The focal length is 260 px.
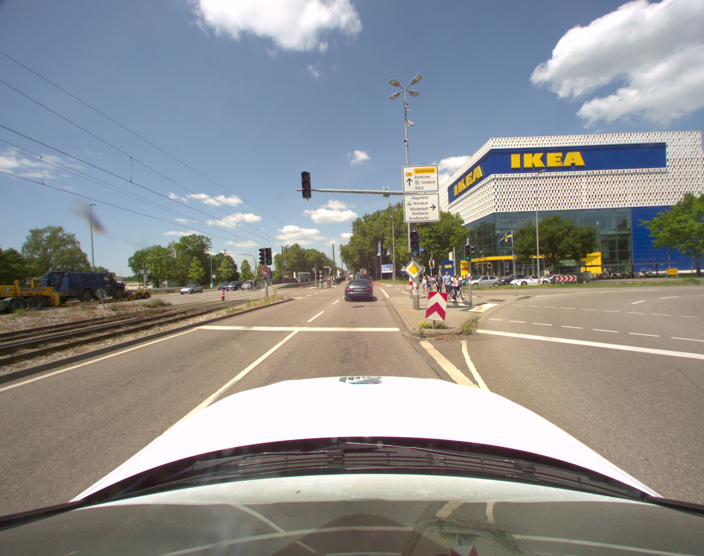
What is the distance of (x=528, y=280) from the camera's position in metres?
30.6

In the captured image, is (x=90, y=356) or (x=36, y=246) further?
(x=36, y=246)

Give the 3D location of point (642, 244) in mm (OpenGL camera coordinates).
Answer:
(66164, 7308, -60968)

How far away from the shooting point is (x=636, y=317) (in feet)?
32.2

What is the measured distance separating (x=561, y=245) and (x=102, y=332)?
173 feet

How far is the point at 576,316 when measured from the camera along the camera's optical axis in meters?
10.0

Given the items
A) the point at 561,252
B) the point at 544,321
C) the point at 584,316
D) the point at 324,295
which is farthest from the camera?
the point at 561,252

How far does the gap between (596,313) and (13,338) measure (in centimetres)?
2036

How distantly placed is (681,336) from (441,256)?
46.2m

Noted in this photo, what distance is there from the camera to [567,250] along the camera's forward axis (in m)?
40.1

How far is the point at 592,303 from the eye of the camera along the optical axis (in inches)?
577

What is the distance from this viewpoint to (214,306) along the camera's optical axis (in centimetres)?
1631

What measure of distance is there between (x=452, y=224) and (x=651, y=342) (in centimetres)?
4901

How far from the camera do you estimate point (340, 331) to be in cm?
748

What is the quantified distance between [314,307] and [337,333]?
675 cm

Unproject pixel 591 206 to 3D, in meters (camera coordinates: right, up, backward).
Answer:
(53.82, 15.94, -60.53)

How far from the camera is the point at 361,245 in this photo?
7205 centimetres

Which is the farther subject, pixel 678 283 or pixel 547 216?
pixel 547 216

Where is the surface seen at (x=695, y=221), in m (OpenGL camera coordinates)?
(55.89, 8.92, -43.48)

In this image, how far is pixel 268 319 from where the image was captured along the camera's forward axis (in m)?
9.71

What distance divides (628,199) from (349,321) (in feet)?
274

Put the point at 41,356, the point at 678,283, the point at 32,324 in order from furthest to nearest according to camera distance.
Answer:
the point at 678,283
the point at 32,324
the point at 41,356

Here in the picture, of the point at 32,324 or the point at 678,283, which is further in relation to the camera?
the point at 678,283
